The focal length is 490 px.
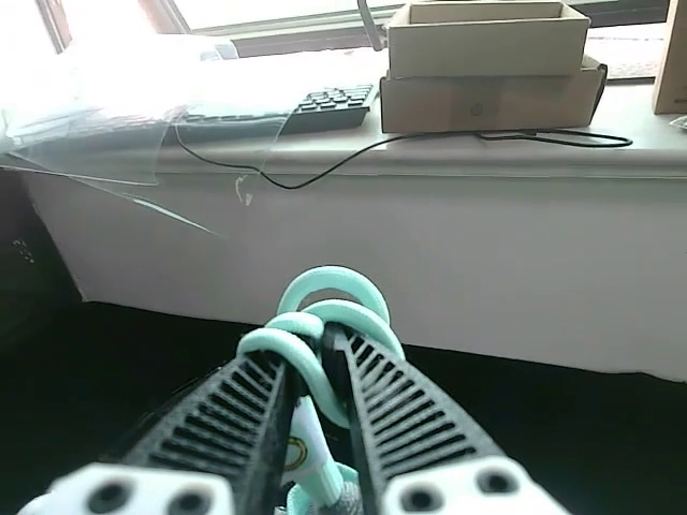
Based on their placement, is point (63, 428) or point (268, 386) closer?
point (268, 386)

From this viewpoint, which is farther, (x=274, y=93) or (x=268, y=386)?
(x=274, y=93)

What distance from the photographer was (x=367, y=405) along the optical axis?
0.325 ft

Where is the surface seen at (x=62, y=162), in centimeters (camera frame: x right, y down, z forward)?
(-26.9, -8.5, 47.8)

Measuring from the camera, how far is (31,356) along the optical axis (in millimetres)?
619

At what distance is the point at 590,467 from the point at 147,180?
496 mm

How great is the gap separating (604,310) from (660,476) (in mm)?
160

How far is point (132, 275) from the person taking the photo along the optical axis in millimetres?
602

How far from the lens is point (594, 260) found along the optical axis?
0.420 m

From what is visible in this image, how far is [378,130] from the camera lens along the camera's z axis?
42.6 centimetres

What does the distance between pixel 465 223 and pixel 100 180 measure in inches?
13.89

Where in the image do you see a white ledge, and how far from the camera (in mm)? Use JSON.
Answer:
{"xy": [429, 161], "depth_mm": 399}

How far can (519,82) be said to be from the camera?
14.92 inches

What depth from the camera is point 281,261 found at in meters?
0.520

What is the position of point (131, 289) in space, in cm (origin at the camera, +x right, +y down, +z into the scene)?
(-26.1, 5.0, 61.7)

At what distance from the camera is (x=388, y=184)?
428mm

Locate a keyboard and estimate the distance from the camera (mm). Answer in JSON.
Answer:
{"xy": [322, 105], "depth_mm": 450}

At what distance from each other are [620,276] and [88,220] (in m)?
0.557
